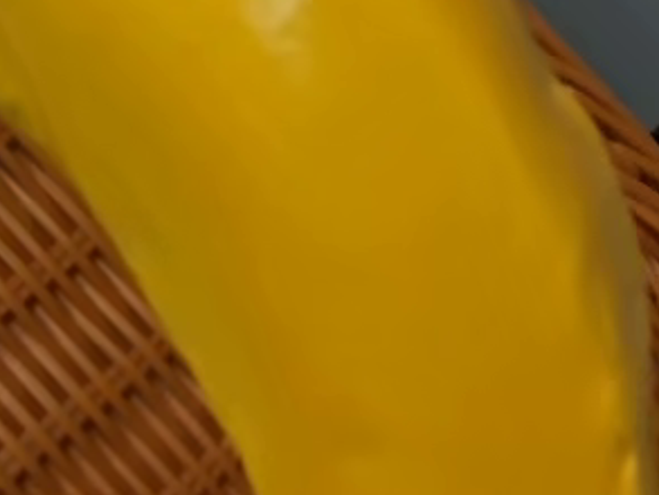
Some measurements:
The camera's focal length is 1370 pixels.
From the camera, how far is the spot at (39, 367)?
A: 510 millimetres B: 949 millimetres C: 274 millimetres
C
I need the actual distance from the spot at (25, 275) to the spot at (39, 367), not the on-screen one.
18 millimetres
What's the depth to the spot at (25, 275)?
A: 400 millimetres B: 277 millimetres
B
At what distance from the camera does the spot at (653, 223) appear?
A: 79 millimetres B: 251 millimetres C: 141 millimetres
B
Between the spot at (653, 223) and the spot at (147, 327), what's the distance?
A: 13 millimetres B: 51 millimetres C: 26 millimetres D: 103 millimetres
D
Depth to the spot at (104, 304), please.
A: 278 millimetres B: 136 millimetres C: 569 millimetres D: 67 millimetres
A
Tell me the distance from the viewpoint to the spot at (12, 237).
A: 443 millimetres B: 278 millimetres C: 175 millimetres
B
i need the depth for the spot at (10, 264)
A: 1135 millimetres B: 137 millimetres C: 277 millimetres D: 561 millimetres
C
